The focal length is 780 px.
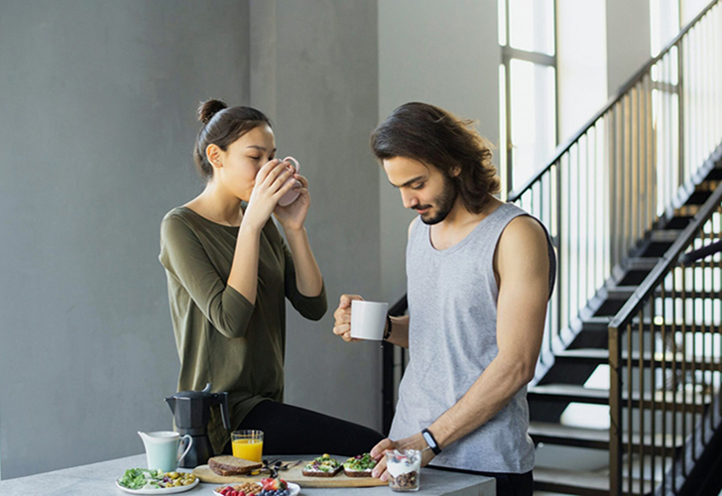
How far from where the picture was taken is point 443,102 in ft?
15.5

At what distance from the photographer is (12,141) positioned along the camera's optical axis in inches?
107

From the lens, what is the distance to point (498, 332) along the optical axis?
1602 mm

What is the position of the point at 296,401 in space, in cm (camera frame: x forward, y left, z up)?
(368, 31, -72)

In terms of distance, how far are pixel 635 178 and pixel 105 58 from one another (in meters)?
3.82

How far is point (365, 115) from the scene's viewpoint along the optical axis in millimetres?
4016

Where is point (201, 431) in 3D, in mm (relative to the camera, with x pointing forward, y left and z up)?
(1694, 346, -397)

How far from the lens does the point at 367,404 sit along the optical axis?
13.3ft

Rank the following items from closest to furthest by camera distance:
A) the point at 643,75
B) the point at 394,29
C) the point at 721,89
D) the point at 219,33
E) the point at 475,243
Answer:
1. the point at 475,243
2. the point at 219,33
3. the point at 394,29
4. the point at 643,75
5. the point at 721,89

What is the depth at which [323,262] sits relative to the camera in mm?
3760

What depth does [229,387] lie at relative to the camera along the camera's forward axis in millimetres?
1839

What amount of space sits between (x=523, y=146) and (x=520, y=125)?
156 mm

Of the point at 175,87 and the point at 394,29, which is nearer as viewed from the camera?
the point at 175,87

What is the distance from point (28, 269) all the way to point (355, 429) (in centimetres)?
150

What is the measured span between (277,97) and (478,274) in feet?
6.90

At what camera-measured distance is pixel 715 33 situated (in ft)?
21.4

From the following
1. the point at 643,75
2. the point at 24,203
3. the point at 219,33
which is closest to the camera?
the point at 24,203

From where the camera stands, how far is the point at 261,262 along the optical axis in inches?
79.8

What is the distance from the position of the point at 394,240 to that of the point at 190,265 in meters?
2.57

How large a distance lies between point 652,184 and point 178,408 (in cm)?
458

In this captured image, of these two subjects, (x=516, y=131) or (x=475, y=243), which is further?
(x=516, y=131)

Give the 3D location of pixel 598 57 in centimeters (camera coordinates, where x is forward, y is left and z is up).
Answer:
(616, -188, 151)

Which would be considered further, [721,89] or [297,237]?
[721,89]
